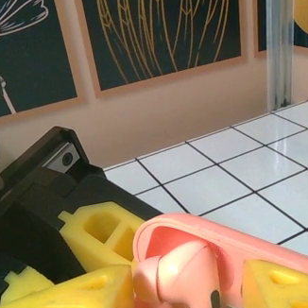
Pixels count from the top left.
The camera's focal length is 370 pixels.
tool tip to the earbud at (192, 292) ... 0.4 cm
